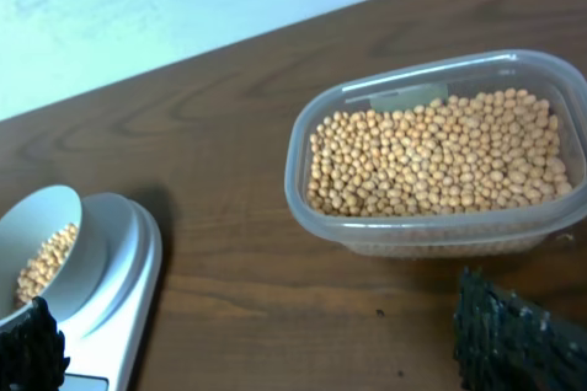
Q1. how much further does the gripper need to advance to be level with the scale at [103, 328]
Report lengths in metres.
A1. 0.161 m

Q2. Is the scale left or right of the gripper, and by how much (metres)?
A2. left 0.109 m

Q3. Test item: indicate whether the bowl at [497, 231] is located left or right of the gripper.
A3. right

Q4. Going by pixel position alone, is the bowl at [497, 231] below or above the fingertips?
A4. above

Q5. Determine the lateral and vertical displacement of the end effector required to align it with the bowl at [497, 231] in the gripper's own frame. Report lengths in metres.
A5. right 0.118 m and down 0.025 m

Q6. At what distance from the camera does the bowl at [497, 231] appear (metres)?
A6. 0.184 m

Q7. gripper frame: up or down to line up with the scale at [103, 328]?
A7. down

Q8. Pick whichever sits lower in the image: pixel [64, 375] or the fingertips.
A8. pixel [64, 375]

